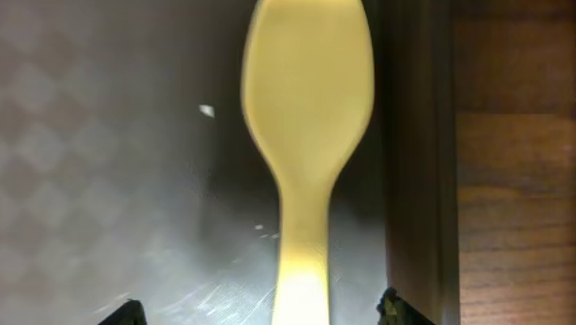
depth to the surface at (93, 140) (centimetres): 12.4
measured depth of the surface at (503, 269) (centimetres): 12.1
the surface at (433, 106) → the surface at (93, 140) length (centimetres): 9.7
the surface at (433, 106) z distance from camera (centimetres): 11.5
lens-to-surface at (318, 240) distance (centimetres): 11.5
